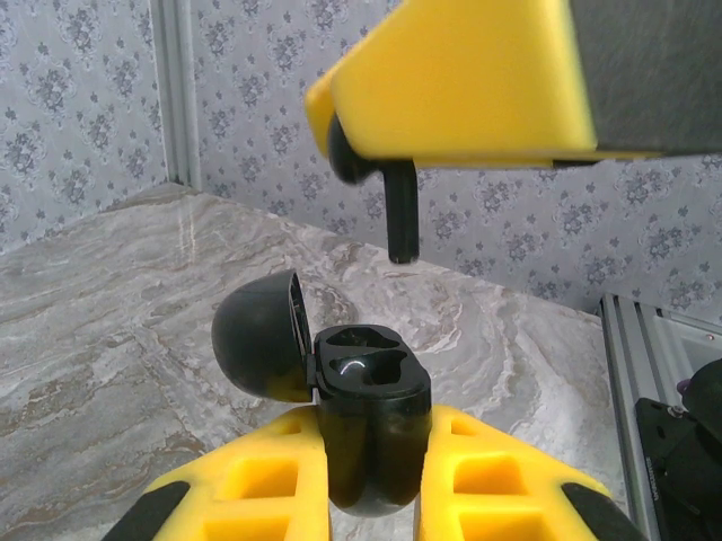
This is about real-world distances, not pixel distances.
| d(pixel 395,25, pixel 255,165) | 29 inches |
| pixel 410,42–pixel 248,87 distance | 28 inches |
| pixel 336,52 distance from viewpoint | 25 inches |
| pixel 281,37 vs pixel 410,42 depth delta | 23 inches |
